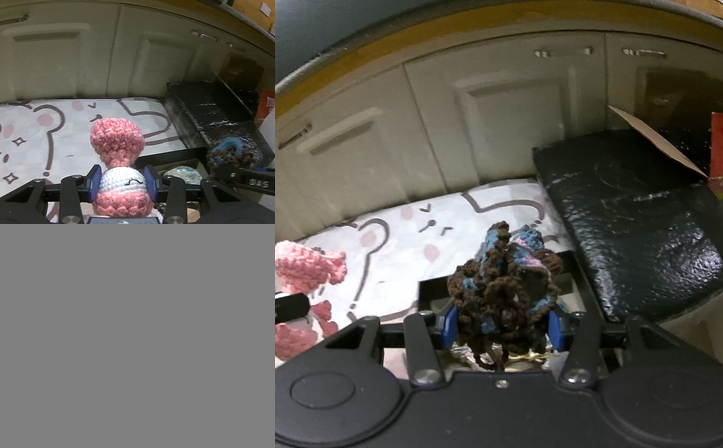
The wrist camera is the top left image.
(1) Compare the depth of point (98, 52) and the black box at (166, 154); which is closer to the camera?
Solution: the black box at (166, 154)
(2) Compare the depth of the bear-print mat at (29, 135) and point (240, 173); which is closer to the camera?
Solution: point (240, 173)
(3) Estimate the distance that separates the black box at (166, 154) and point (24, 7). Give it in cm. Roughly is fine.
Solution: about 46 centimeters
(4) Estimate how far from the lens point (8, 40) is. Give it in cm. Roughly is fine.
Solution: about 32 centimeters
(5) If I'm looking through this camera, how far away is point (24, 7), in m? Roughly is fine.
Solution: about 0.28 meters
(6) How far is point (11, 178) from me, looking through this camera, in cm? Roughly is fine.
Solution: about 27 centimeters
